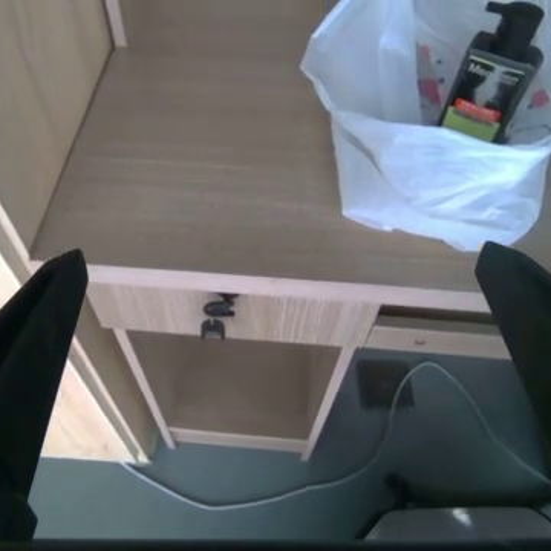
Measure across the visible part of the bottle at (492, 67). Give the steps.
True span ≈ 5.9 cm
Edges: (465, 55), (529, 83)
Span in the image = √((529 - 465)² + (83 - 55)²) = 70 px
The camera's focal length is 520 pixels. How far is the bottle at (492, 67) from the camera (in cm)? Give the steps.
Distance from the camera = focal length × true span / span in the image = 520 × 5.9 / 70 = 43.8 cm
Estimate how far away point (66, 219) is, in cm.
45.8
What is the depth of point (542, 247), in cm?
44.0
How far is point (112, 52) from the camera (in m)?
0.600
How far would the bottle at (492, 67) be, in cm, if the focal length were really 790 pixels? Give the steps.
Distance from the camera = focal length × true span / span in the image = 790 × 5.9 / 70 = 66.6 cm
